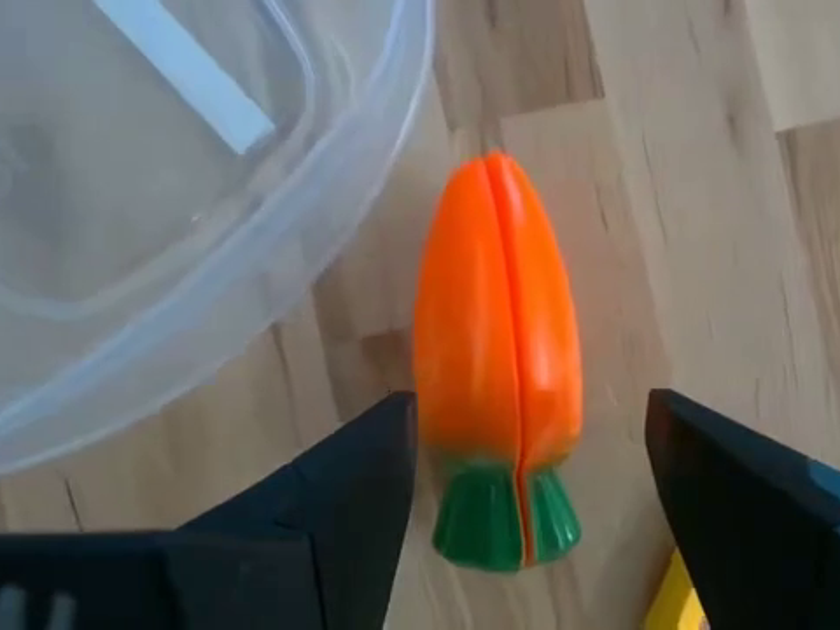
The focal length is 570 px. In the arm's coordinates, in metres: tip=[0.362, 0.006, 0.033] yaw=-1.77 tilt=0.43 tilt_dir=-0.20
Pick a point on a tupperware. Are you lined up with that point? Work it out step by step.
Tupperware: at (123, 228)
Going straight down, the gripper lands at: (535, 412)
Gap right in the picture ≈ -0.104 m
Gap up in the picture ≈ 0.044 m
Picture right, in the arm's axes = (cos(yaw), sin(yaw)) = (cos(-1.77), sin(-1.77)) = (-0.198, -0.980)
Picture up, in the arm's axes = (-sin(yaw), cos(yaw)) = (0.980, -0.198)
Move = gap right × picture right + gap up × picture up = -0.104 × (-0.198, -0.980) + 0.044 × (0.980, -0.198) = (0.064, 0.093) m
New position = tip + move = (0.362, 0.006) + (0.064, 0.093) = (0.426, 0.099) m
Distance to move = √(0.064² + 0.093²) = 0.113 m
Lined up (within 0.02 m)? 0.113 ≥ 0.02, so no
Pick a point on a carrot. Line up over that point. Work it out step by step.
Carrot: at (501, 350)
Going straight down, the gripper lands at: (535, 412)
Gap right in the picture ≈ -0.007 m
Gap up in the picture ≈ 0.013 m
Picture right, in the arm's axes = (cos(yaw), sin(yaw)) = (cos(-1.77), sin(-1.77)) = (-0.198, -0.980)
Picture up, in the arm's axes = (-sin(yaw), cos(yaw)) = (0.980, -0.198)
Move = gap right × picture right + gap up × picture up = -0.007 × (-0.198, -0.980) + 0.013 × (0.980, -0.198) = (0.014, 0.004) m
New position = tip + move = (0.362, 0.006) + (0.014, 0.004) = (0.376, 0.010) m
Distance to move = √(0.014² + 0.004²) = 0.015 m
Lined up before the move (within 0.02 m)? 0.015 < 0.02, so yes
